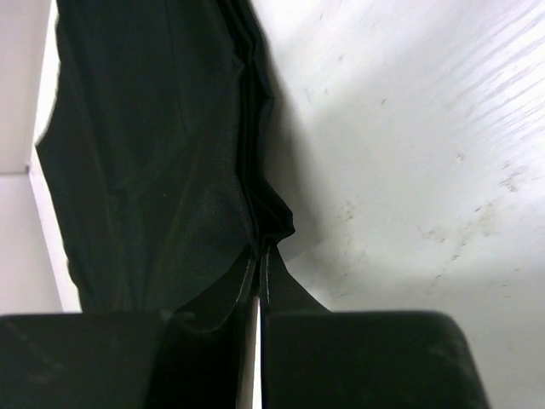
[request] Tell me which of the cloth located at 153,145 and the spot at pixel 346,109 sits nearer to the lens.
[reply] spot at pixel 346,109
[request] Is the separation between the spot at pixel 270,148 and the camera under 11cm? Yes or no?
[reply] no
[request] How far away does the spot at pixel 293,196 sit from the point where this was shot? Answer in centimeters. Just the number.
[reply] 17.4
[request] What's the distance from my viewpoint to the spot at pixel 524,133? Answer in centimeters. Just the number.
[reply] 10.2
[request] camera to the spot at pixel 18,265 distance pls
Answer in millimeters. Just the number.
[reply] 744
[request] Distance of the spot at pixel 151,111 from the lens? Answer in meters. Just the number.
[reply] 0.265
